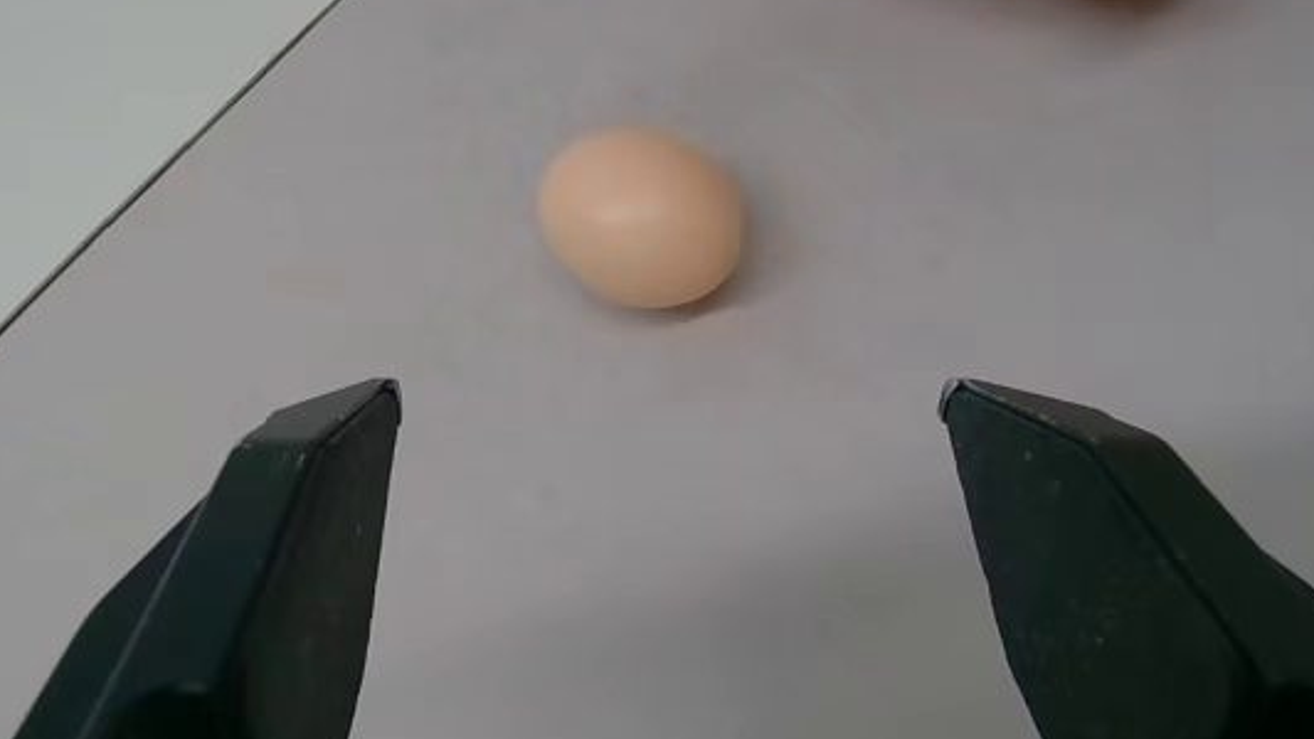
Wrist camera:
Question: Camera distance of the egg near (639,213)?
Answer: Roughly 0.203 metres.

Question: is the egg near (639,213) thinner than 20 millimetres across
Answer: No

